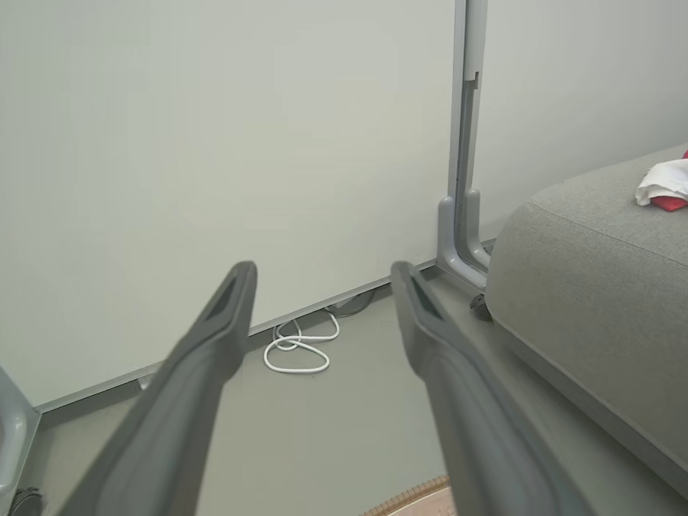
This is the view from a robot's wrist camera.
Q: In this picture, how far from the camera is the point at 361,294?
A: 931 mm
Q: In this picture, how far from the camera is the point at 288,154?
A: 625 mm
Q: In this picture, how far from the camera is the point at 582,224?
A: 479 mm
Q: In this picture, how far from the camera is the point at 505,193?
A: 917 mm
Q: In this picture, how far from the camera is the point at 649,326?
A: 398 mm
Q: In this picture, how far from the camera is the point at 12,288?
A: 527 mm
